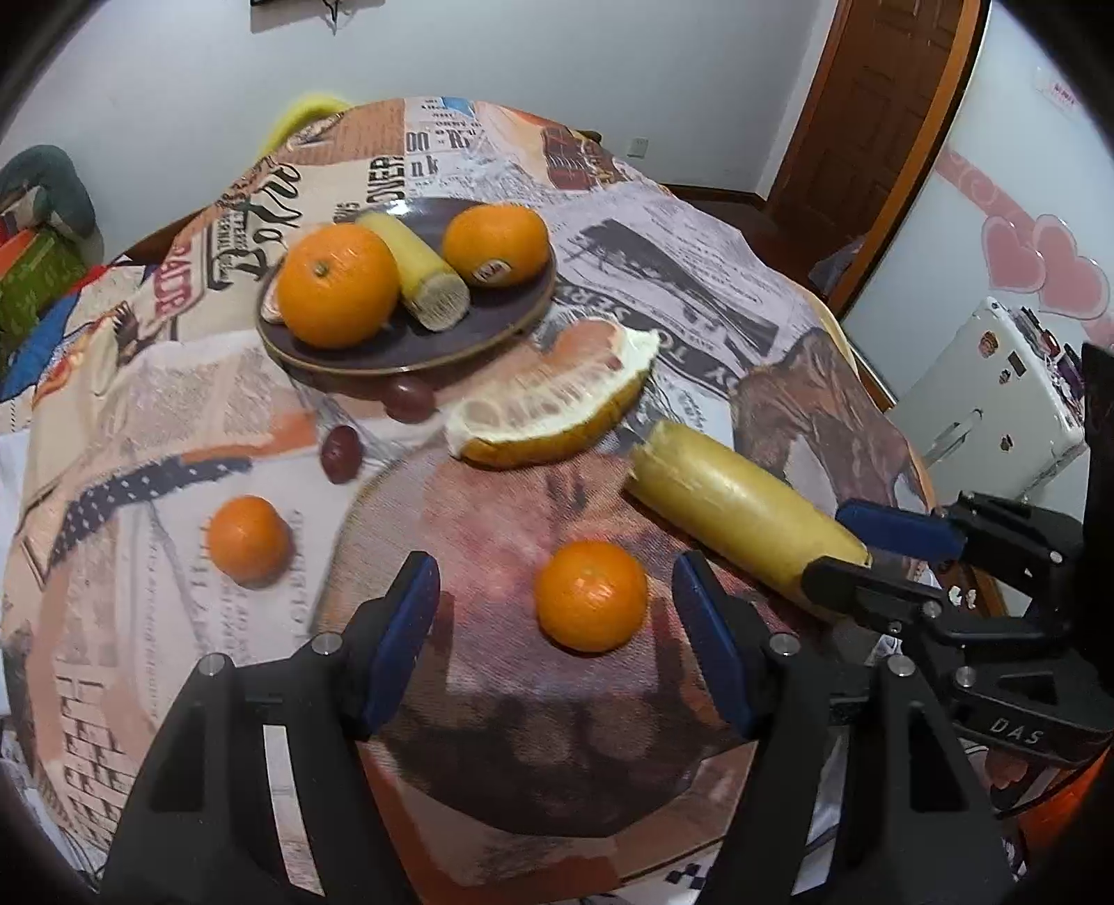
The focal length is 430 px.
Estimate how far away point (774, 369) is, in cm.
26.6
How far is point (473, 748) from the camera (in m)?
0.109
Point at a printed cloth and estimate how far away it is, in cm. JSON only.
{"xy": [697, 293], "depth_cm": 28.8}
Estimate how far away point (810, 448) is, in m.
0.213
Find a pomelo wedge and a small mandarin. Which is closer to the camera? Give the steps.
Pomelo wedge: pixel (558, 404), depth ≈ 17.9 cm
Small mandarin: pixel (592, 596), depth ≈ 11.9 cm
Depths: 11.9 < 17.9
Closer to the camera: small mandarin
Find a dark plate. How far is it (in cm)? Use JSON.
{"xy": [502, 328], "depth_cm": 21.7}
